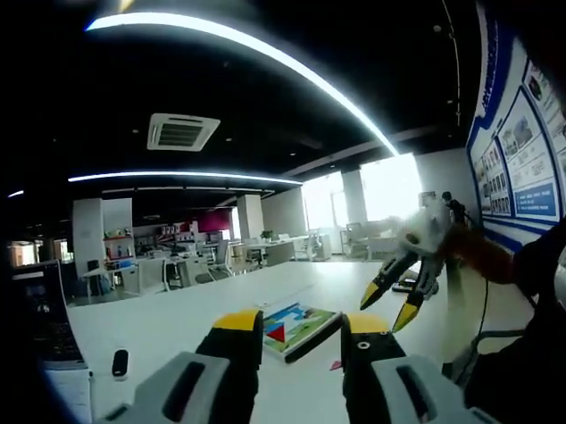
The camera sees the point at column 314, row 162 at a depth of 4.63 metres.
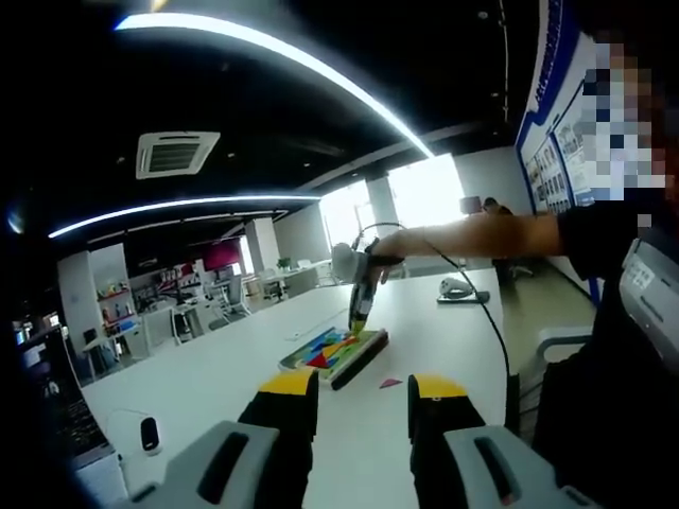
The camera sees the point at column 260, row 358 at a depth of 0.54 metres.
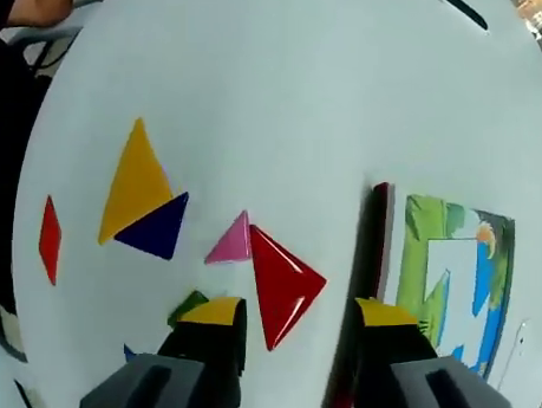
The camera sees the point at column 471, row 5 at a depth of 0.25 metres.
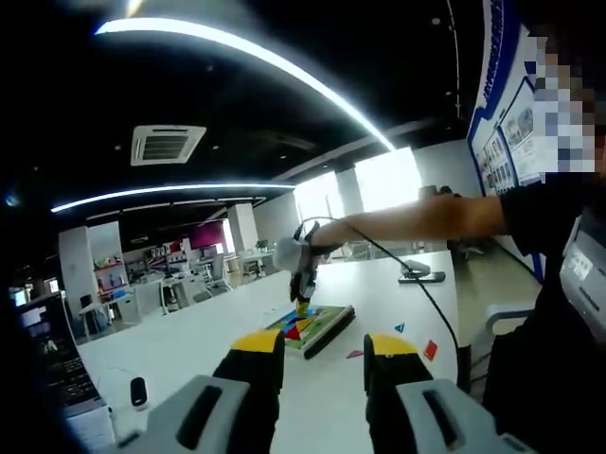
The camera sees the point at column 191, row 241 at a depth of 2.80 metres.
